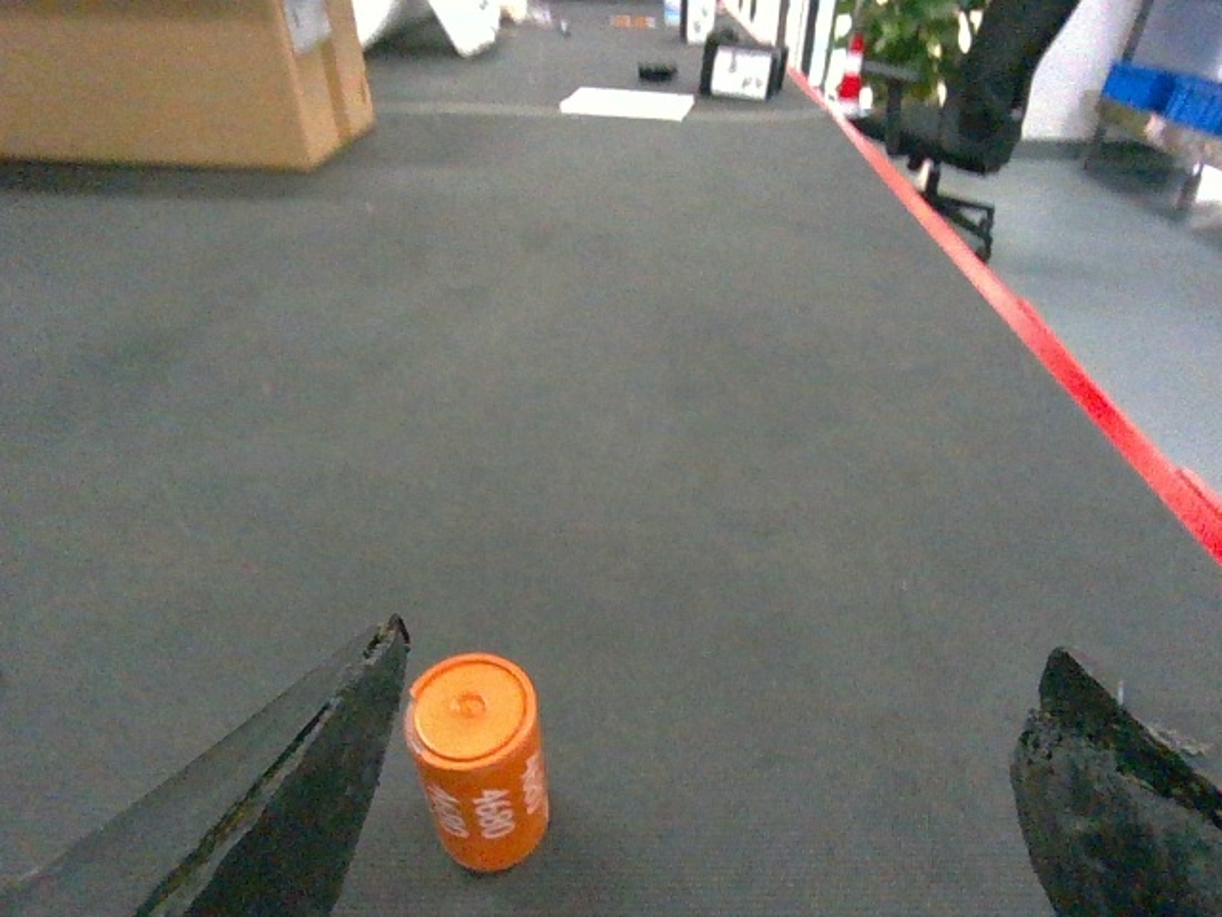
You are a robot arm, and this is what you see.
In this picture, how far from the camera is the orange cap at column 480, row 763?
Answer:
approx. 24.6 centimeters
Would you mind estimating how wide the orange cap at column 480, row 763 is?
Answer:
approx. 4.2 centimeters
